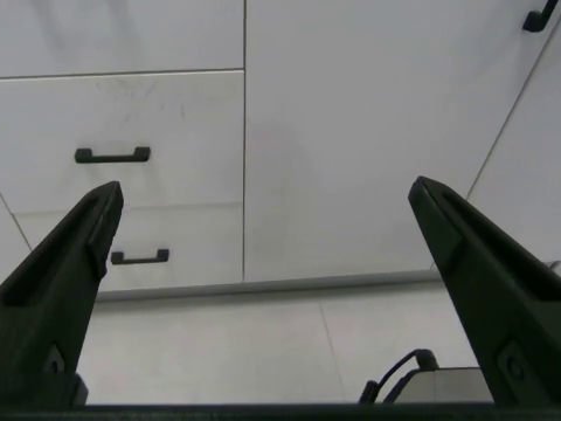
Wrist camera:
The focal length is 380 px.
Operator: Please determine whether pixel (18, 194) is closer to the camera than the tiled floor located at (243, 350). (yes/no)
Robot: Yes
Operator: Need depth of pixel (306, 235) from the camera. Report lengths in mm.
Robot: 693 mm
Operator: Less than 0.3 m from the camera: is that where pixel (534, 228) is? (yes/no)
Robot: No
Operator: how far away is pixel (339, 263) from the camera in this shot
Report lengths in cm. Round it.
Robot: 76 cm
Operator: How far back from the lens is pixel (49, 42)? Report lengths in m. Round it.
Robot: 0.42 m
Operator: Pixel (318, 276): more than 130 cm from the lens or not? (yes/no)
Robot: No
